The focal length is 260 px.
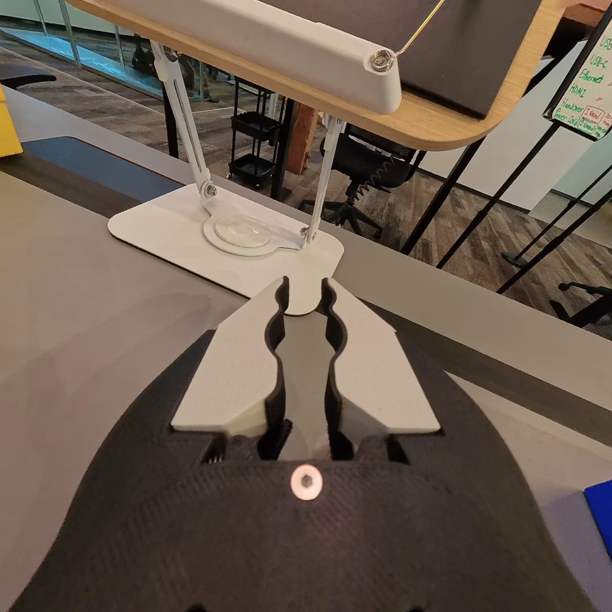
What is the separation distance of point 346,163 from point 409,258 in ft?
4.128

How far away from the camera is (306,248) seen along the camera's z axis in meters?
0.313

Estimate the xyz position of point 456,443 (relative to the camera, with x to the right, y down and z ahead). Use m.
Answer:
(0.035, 0.032, 0.060)

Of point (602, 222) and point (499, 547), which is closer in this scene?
point (499, 547)

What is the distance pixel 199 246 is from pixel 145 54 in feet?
15.863

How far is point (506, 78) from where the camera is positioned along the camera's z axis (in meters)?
0.146

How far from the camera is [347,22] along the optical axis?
15.0 cm

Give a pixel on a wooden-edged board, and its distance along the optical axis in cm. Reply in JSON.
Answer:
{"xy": [447, 132], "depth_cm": 14.9}

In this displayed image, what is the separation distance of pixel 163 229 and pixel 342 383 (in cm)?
27.0

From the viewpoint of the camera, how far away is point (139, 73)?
3.255 meters

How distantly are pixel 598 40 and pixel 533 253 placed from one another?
2.550 meters

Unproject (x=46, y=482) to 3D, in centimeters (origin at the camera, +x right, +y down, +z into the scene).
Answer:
(-12.5, 8.5, 12.3)

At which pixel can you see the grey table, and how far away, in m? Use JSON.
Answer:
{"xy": [83, 314], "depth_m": 0.186}

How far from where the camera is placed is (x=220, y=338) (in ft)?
0.295

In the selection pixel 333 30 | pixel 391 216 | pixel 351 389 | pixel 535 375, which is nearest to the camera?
pixel 351 389

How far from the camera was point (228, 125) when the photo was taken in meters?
2.970

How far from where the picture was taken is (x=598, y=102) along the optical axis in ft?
2.664

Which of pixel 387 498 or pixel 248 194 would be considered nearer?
pixel 387 498

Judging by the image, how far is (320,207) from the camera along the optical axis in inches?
10.33
